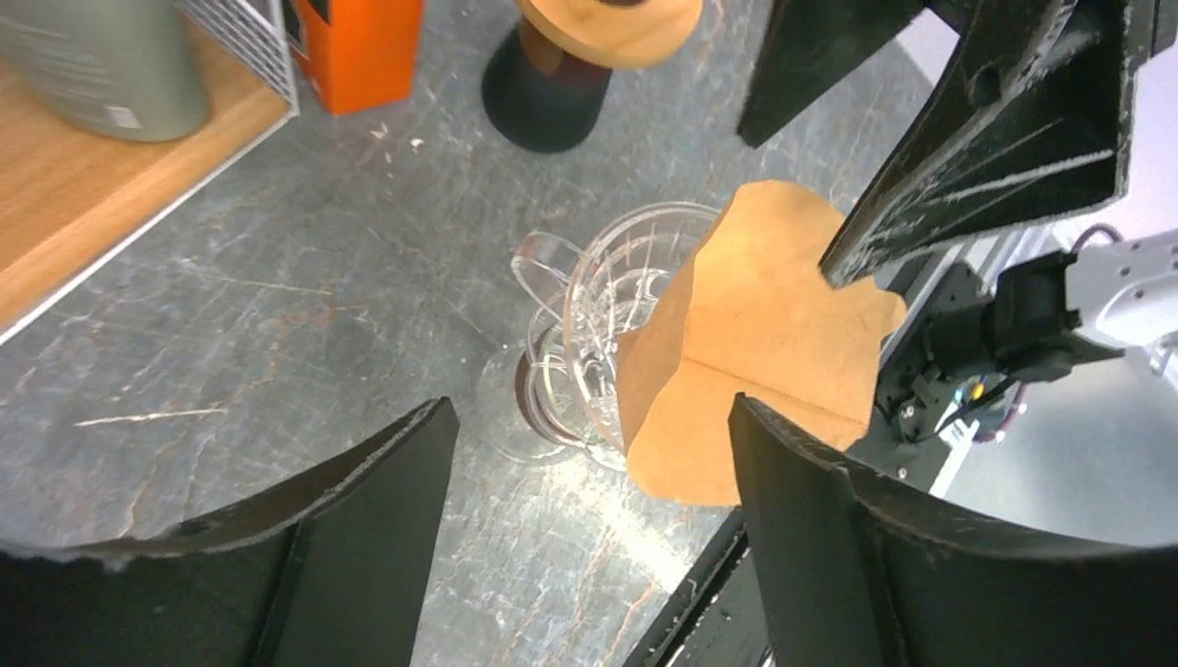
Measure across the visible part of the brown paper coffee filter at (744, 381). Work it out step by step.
Physical span ≈ 8.9 cm
Edge pixels: (654, 495), (824, 282)
Span in the image = sqrt((824 - 654)^2 + (495 - 282)^2) = 273 px
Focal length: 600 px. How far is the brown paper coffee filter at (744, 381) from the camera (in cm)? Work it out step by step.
Distance = focal length * physical span / span in the image = 600 * 8.9 / 273 = 19.6 cm
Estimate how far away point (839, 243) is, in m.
0.187
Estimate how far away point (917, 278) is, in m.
0.578
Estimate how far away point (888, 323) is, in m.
0.211
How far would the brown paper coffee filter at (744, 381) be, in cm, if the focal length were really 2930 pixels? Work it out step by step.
Distance = focal length * physical span / span in the image = 2930 * 8.9 / 273 = 95.5 cm
